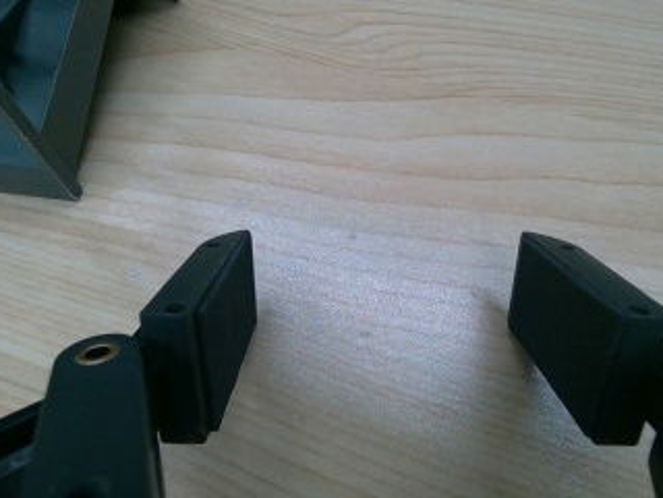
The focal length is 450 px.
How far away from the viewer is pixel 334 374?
0.099 meters

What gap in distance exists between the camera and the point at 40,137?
10.8cm

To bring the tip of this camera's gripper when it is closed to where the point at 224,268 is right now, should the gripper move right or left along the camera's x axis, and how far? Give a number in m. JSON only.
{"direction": "left", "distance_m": 0.031}

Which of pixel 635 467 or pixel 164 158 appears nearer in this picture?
pixel 635 467

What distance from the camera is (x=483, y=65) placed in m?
0.145

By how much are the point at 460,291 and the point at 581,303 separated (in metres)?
0.038

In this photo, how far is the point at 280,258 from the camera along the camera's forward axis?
113 millimetres

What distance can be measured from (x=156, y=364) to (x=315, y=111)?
9.5cm

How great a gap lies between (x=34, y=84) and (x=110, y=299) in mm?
58

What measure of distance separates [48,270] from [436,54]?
0.131 m

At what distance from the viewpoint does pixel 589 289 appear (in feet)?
0.225

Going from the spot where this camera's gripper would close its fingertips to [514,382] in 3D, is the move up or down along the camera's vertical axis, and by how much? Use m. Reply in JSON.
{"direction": "down", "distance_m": 0.023}

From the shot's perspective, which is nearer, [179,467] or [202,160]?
[179,467]

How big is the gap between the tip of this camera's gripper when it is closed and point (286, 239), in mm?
26

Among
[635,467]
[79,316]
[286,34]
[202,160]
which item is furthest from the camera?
[286,34]

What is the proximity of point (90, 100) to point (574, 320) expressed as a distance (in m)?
0.135

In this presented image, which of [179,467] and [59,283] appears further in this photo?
[59,283]

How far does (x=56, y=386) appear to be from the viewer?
55 millimetres

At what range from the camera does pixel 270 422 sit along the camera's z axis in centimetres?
9.4

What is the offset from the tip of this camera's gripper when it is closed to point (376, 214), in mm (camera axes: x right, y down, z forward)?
(-1, -15, 6)

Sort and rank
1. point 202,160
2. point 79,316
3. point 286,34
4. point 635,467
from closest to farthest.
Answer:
point 635,467 < point 79,316 < point 202,160 < point 286,34

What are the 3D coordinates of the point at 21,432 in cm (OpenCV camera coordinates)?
(-4.0, 2.4, 5.9)

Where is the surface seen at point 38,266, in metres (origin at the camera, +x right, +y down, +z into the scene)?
(-0.073, 0.004, 0.114)

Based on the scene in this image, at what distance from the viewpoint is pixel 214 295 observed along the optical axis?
69 millimetres

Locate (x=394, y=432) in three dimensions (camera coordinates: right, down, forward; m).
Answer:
(0.013, 0.038, 0.093)

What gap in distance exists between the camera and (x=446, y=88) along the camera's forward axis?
14.0 cm

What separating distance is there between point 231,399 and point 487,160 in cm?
9.2
